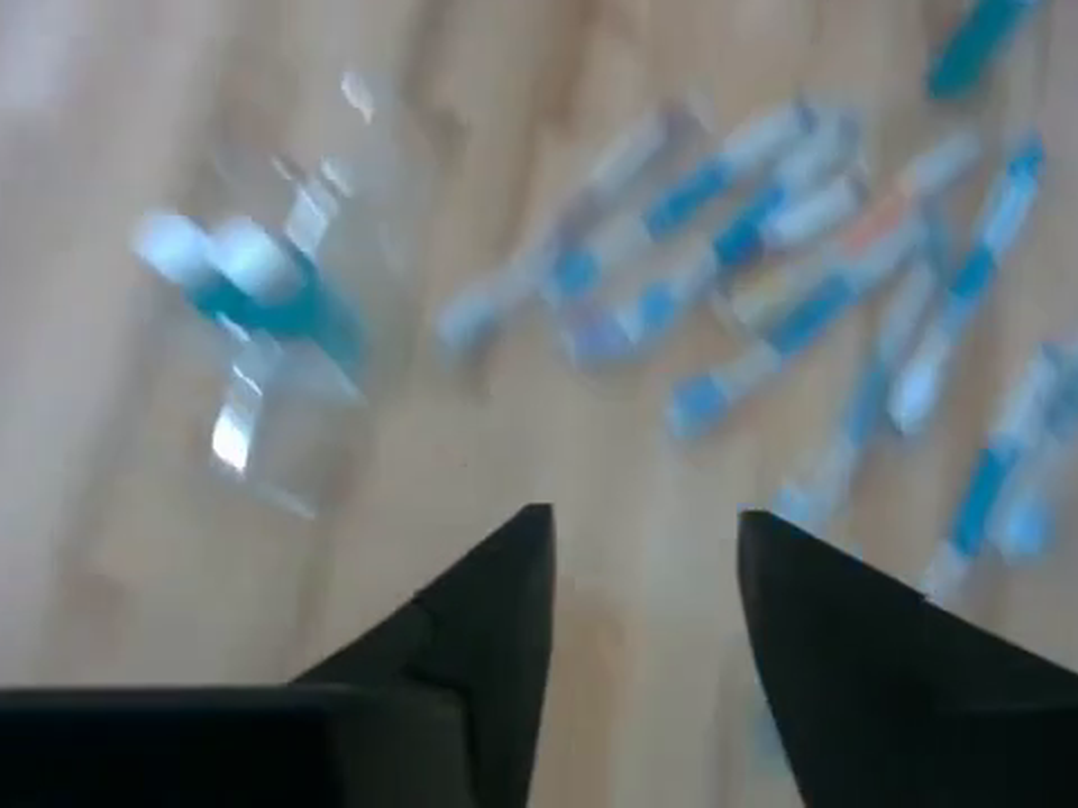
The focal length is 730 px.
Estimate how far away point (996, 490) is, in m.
0.335
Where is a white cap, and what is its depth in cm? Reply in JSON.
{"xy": [248, 254], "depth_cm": 29.0}
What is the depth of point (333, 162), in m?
0.362
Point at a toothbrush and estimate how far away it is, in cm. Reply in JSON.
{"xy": [1016, 187], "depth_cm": 38.0}
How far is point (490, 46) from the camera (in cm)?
38.6
